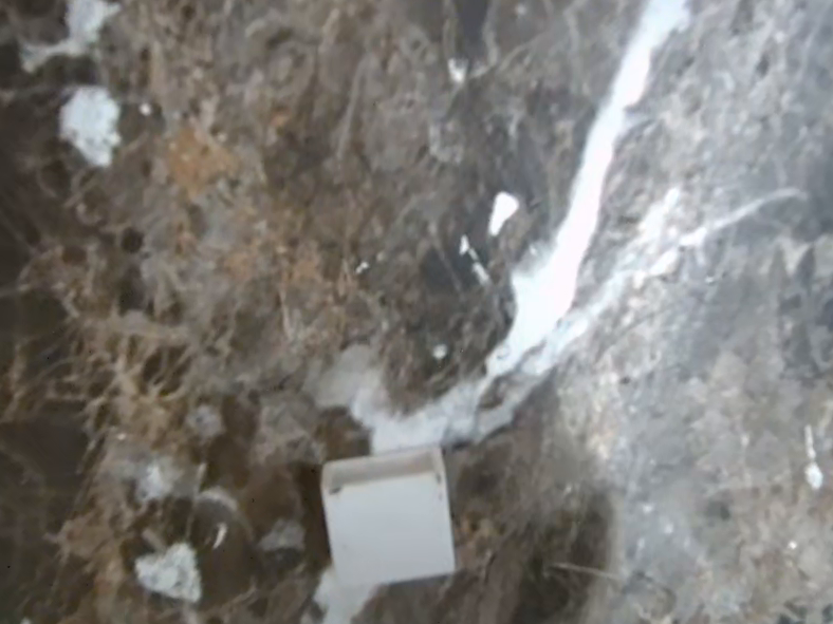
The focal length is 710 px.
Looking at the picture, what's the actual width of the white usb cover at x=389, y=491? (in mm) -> Looks like 19mm.
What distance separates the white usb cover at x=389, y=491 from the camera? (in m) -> Approximately 0.106m.
